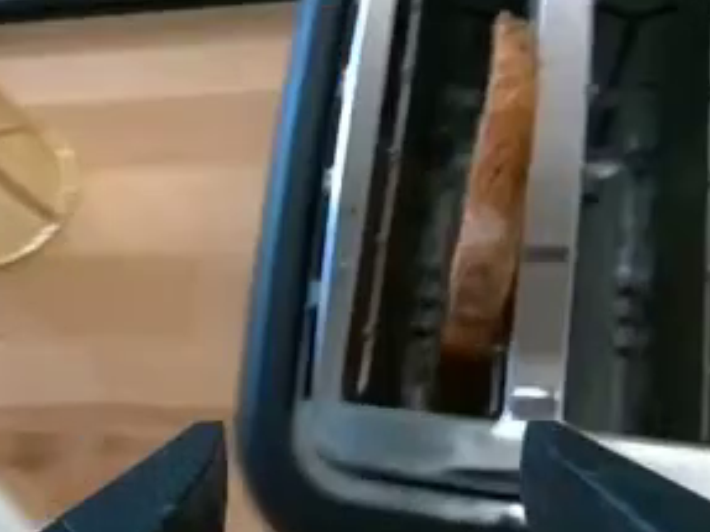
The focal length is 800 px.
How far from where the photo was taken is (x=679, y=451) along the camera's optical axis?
16.4 cm

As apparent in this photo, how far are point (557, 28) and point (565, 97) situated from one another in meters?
0.019

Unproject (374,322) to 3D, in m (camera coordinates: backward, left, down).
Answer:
(-0.191, -0.004, 0.014)

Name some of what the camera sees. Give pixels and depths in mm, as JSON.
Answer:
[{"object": "brown toast slice", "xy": [483, 181], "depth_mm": 186}]

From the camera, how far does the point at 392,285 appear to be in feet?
0.661

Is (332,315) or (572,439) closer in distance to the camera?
(572,439)

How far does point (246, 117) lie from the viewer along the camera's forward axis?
1.384 feet

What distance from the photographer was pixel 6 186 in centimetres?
36.5

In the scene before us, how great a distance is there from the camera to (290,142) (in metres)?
0.205

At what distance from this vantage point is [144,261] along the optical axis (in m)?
0.404

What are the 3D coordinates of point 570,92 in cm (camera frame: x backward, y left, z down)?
(-19.5, -5.0, -4.0)

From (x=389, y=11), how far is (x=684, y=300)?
0.338ft

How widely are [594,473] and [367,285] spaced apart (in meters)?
0.110

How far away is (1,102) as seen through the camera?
1.180ft

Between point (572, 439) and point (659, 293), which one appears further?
point (659, 293)

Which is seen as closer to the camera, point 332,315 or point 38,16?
point 332,315

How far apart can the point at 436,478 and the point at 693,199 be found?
8.6 centimetres

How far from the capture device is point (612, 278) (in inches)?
7.23
